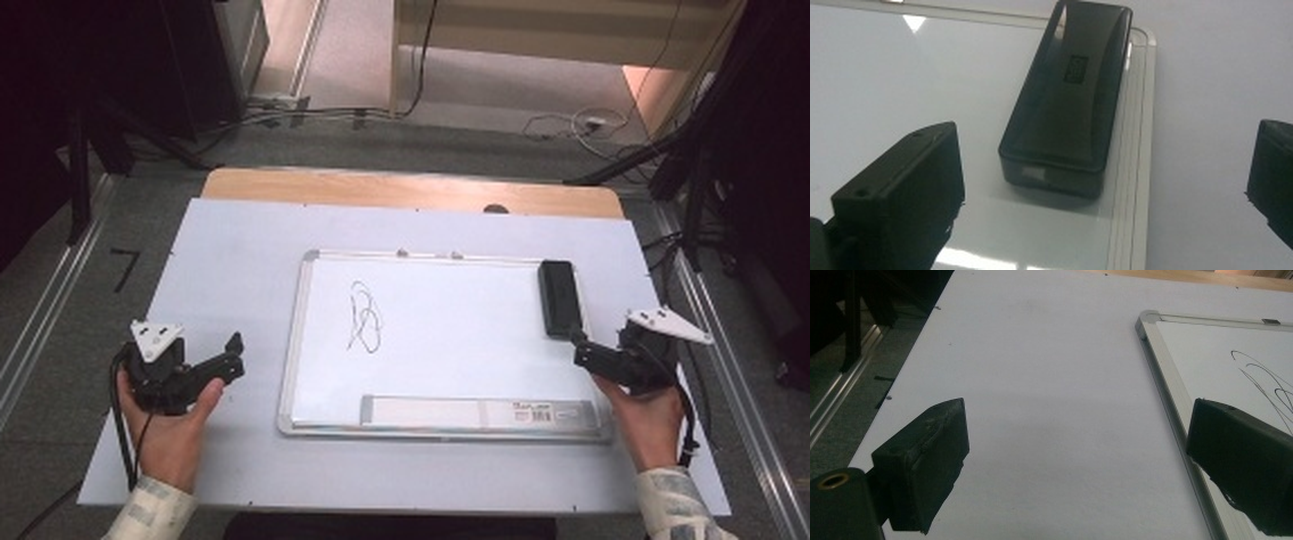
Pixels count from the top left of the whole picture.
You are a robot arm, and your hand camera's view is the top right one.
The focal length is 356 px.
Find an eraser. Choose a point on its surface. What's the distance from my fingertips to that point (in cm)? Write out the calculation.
Where the fingertips would meet: at (1108, 163), depth ≈ 11.2 cm
Eraser: at (1070, 95), depth ≈ 18.1 cm
Ahead = object depth − fingertip depth = 18.1 − 11.2 = 6.9 cm
Right of the fingertips ≈ -1.4 cm
Down from the fingertips ≈ -3.1 cm
Straight-line distance = √(ahead² + right² + down²) = √(6.9² + (-1.4)² + (-3.1)²) = 7.7 cm
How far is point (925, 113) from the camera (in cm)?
21.5
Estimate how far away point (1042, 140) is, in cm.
16.5
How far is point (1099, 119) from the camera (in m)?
0.174
